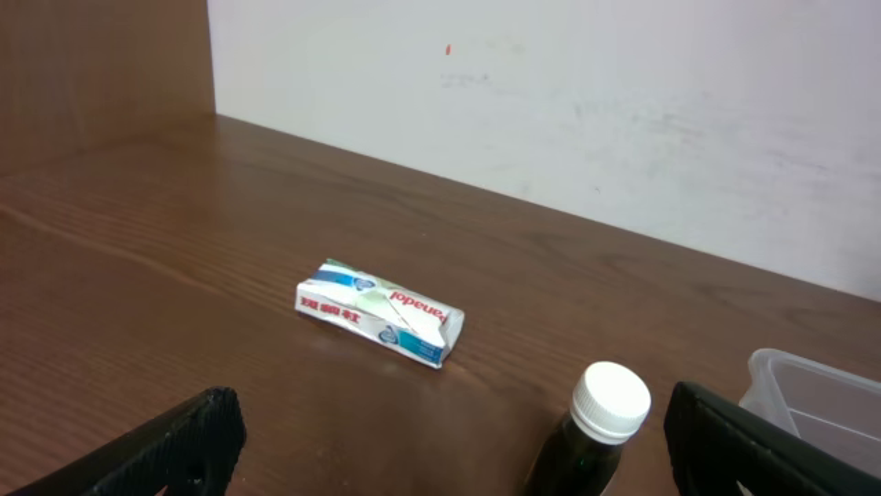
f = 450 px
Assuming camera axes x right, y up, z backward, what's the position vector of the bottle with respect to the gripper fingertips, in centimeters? (5.9, -5.5, -9.5)
